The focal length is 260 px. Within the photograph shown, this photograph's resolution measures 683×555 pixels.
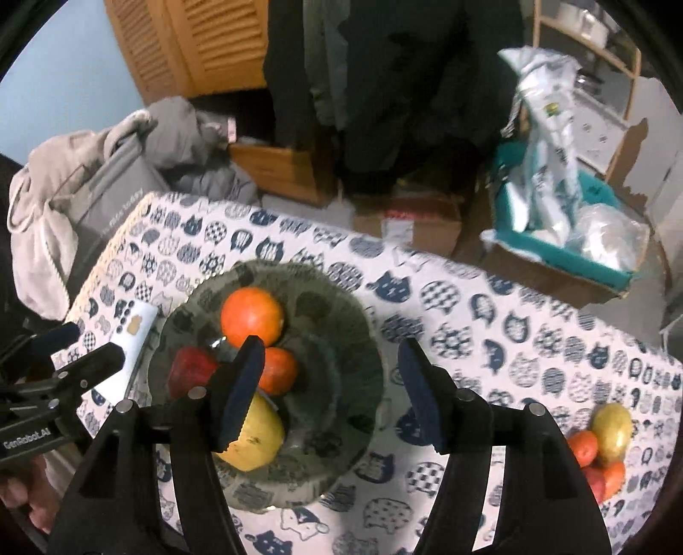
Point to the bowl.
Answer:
(341, 298)

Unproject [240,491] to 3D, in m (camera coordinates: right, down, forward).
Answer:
(-0.090, 0.216, 0.188)

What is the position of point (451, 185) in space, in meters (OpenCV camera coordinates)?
(0.307, -0.229, 0.591)

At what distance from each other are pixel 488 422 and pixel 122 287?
0.475 meters

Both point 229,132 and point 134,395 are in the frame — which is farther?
point 229,132

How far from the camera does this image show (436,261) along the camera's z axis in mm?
274

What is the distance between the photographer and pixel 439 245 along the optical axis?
0.609 meters

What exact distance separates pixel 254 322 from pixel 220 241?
0.539 ft

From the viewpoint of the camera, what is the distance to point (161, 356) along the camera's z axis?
0.237 m

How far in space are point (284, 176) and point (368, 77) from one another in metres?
0.500

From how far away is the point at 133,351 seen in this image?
27.4 centimetres

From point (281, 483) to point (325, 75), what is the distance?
57.3cm

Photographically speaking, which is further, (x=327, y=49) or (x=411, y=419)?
(x=327, y=49)

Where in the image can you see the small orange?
(277, 370)

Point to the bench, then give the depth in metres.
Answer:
[534, 341], 0.218 metres

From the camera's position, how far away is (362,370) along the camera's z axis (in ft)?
0.785

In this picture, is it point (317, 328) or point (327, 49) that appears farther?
point (327, 49)

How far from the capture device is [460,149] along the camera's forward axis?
0.421m

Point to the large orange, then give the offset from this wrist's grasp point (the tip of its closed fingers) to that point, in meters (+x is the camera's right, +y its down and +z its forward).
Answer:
(252, 316), offset (-0.073, 0.000, 0.107)

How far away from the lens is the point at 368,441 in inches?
7.82

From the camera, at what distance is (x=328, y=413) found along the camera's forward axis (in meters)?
0.227
